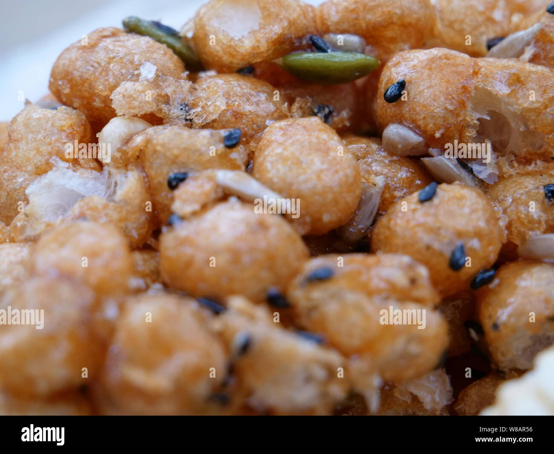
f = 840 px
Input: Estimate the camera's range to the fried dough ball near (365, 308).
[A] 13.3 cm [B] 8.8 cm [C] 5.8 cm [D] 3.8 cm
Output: [B] 8.8 cm
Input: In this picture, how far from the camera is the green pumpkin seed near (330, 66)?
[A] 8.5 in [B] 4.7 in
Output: [B] 4.7 in
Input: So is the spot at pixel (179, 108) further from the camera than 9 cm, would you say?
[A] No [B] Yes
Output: [B] Yes
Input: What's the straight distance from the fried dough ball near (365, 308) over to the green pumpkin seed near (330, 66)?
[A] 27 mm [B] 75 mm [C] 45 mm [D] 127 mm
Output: [C] 45 mm
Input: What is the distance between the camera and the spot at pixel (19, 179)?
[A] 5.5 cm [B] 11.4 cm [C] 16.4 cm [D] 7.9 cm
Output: [B] 11.4 cm
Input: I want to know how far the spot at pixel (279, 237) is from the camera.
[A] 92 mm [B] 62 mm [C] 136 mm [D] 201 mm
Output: [A] 92 mm
